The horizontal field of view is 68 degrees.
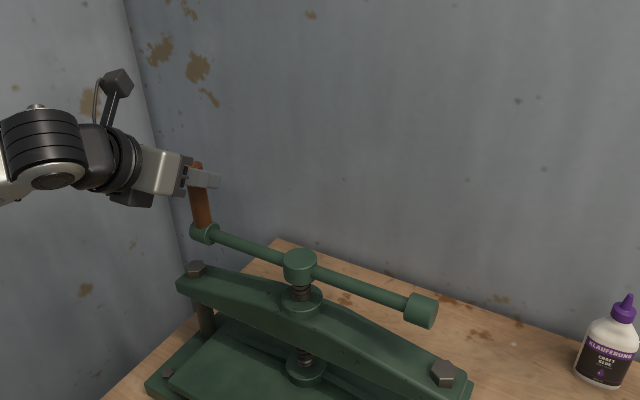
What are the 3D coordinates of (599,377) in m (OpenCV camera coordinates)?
(0.425, 0.270, 0.718)

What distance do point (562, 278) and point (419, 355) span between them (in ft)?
1.12

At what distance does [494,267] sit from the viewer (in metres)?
0.83

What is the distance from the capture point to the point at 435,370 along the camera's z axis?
0.55 meters

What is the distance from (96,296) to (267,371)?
2.014 ft

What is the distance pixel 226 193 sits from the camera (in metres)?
1.11

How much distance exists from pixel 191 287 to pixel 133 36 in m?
0.61

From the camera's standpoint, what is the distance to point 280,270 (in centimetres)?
98.6

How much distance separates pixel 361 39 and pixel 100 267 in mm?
797

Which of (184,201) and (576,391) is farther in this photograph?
(184,201)

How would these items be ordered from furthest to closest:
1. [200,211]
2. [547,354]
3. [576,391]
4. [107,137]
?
[547,354] → [576,391] → [200,211] → [107,137]

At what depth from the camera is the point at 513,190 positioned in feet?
2.45

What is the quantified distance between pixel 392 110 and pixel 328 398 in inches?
18.06

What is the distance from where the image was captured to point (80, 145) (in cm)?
43.0

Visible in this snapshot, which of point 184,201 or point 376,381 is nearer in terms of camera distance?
point 376,381

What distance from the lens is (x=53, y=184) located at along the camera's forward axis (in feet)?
1.39

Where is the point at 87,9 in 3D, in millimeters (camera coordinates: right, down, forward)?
(-456, -374, 927)

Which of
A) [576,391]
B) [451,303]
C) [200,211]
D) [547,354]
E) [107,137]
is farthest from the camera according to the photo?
[451,303]

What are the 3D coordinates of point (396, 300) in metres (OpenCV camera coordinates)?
(0.086, 0.113, 0.532)

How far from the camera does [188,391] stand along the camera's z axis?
0.68 m

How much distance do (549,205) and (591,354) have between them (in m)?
0.23

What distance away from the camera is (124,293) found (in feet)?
3.92

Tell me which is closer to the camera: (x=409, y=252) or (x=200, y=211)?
(x=200, y=211)
